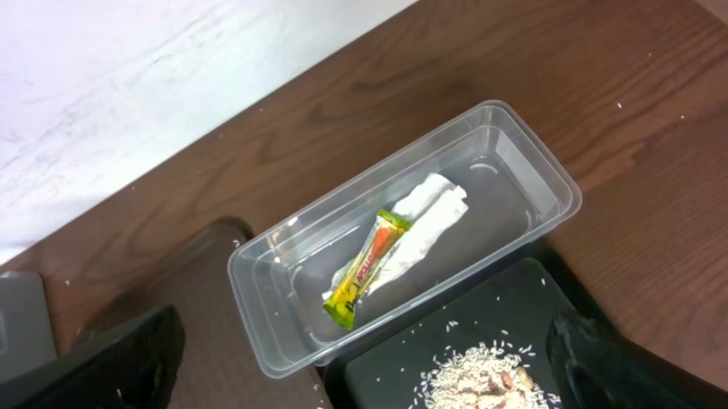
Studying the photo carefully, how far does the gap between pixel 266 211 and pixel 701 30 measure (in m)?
0.564

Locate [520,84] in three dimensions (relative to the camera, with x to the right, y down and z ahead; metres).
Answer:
(0.199, -0.147, 0.458)

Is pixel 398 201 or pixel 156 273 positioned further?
pixel 156 273

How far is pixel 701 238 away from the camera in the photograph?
0.360m

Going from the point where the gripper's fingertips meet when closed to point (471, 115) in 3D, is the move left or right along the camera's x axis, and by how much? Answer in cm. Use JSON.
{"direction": "right", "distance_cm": 10.9}

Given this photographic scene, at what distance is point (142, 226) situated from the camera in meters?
0.549

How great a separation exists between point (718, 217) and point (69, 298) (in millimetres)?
819

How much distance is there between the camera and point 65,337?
0.527 metres

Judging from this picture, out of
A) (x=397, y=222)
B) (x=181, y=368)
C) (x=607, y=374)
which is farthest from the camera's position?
(x=181, y=368)

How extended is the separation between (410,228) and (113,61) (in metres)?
0.383

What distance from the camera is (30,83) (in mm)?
390

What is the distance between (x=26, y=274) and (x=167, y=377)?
2.179 ft

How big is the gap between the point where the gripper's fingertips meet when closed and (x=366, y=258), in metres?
0.318

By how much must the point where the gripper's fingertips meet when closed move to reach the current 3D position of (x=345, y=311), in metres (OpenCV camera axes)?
(-0.016, 0.079, 0.288)

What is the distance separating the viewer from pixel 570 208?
0.302 m

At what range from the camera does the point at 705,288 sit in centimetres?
34.7

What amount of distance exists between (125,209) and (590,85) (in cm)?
66.8

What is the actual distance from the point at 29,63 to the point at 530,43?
22.44 inches

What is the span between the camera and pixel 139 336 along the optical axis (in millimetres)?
78

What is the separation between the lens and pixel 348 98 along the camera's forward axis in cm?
52.0

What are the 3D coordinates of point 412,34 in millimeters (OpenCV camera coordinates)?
(73, -239, 523)

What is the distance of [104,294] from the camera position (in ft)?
1.741

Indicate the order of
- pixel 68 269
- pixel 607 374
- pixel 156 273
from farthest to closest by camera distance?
1. pixel 68 269
2. pixel 156 273
3. pixel 607 374

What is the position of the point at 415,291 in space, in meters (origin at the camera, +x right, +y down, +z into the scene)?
(0.061, 0.099, 0.412)

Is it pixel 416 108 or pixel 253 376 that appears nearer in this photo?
pixel 253 376

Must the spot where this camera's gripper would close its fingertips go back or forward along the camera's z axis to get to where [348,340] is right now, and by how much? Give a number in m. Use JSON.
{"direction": "forward", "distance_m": 0.265}
